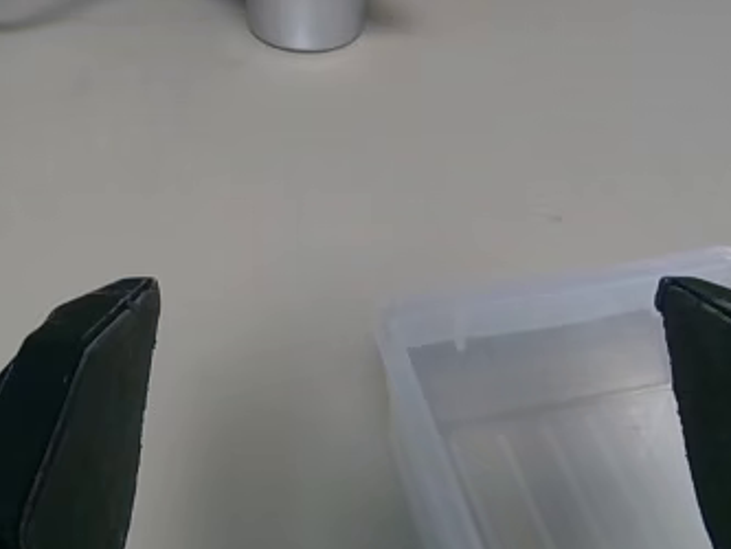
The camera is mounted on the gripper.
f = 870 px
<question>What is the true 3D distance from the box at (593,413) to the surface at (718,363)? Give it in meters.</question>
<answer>I get 0.126 m.</answer>
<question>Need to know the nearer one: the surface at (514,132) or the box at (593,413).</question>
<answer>The box at (593,413) is closer.</answer>
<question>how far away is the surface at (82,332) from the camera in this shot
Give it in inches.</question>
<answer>3.7 in or so.</answer>
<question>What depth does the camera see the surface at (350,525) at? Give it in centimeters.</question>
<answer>About 20.6 cm from the camera.</answer>
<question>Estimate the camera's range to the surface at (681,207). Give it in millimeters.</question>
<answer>The surface at (681,207) sits about 302 mm away.</answer>
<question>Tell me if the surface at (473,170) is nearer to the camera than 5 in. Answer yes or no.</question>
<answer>no</answer>
